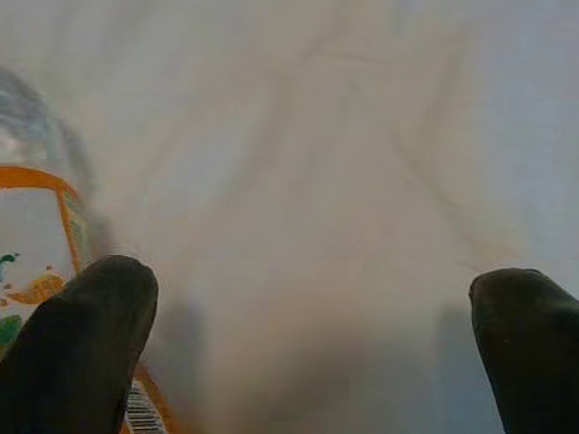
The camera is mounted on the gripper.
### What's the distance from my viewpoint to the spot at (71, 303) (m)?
0.075

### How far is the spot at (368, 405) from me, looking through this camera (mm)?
128

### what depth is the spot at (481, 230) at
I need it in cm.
14.7

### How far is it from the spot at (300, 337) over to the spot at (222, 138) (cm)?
7.2

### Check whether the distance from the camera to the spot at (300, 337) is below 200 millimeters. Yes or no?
Yes

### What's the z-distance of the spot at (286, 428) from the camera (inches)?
5.1

